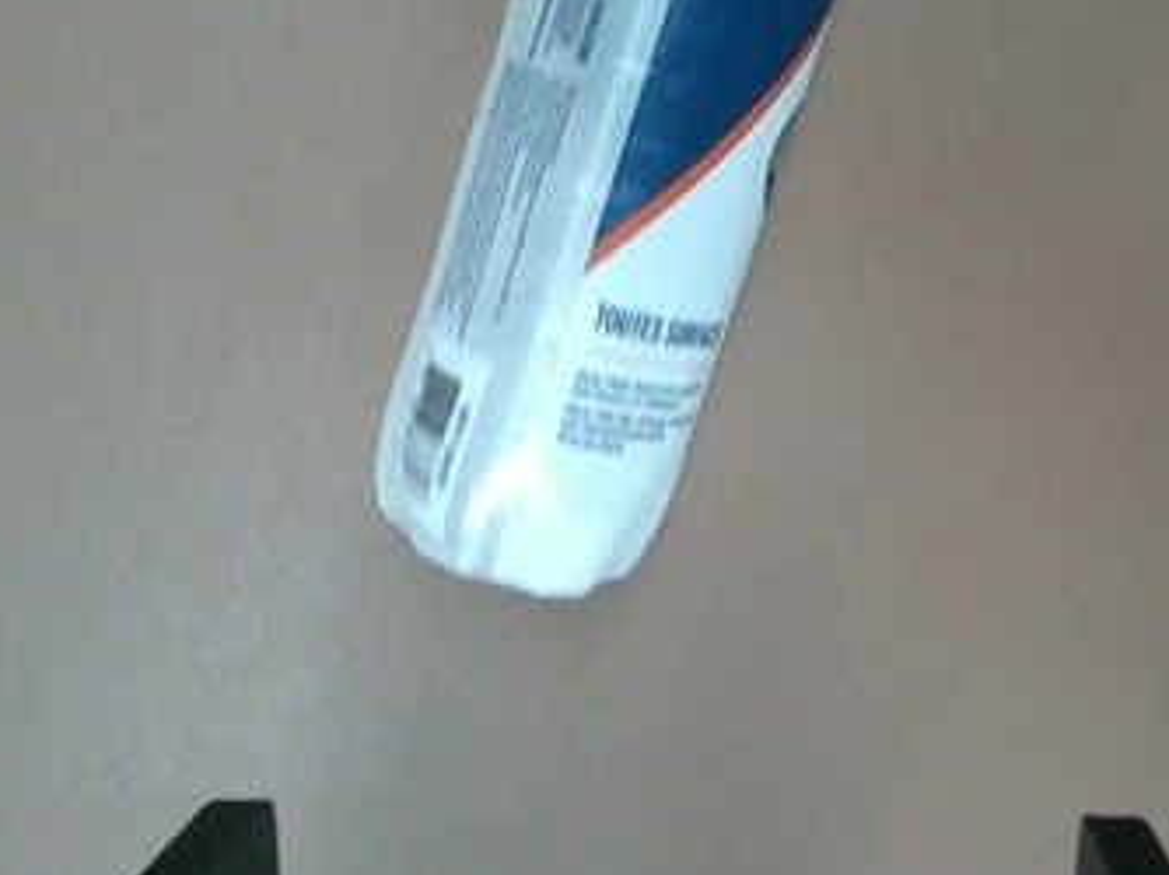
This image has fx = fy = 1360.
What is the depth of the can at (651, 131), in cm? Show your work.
Real span ≈ 6.9 cm
Opposite edges: (487, 84), (776, 168)
Span in pixels = √((776 − 487)² + (168 − 84)²) = 301 px
Depth = focal length × real span / span in pixels = 1360 × 6.9 / 301 = 31.2 cm
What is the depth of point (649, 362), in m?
0.317
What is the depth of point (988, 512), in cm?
42.1
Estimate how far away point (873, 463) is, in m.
0.410
